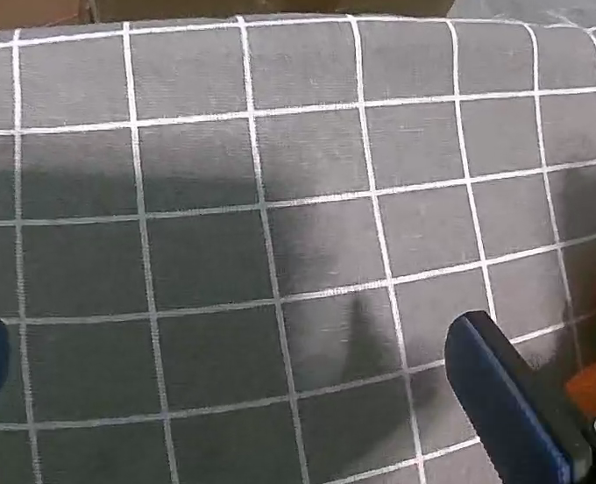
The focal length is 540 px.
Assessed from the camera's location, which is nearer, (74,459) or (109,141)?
(74,459)

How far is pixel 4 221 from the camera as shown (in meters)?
0.15

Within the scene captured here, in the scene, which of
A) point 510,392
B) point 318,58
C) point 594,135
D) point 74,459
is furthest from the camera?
point 594,135

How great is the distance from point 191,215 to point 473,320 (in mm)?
103

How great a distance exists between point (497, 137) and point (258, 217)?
103 mm

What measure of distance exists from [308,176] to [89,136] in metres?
0.08

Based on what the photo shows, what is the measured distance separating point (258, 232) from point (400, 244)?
5.2 cm

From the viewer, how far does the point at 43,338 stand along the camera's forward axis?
0.489 feet

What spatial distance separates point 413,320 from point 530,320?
0.174ft

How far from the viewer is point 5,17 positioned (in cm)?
44.7

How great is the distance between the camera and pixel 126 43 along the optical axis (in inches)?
6.64

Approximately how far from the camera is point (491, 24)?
0.644 feet

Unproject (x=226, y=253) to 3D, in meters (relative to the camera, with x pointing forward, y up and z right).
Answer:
(0.177, -0.004, -0.023)

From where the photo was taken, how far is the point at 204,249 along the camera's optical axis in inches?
6.89

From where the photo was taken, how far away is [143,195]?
6.77 inches

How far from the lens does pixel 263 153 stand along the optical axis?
0.18 meters

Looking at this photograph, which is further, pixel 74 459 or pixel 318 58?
pixel 318 58

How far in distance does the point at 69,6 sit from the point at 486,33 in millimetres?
451

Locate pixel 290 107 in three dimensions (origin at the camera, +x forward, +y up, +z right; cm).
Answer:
(18.5, 4.7, -0.2)

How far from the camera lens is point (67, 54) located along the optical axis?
0.542 ft

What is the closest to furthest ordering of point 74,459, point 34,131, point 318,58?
point 74,459
point 34,131
point 318,58

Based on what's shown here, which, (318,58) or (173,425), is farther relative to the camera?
(318,58)

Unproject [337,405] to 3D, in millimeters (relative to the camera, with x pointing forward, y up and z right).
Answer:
(174, -55, 14)
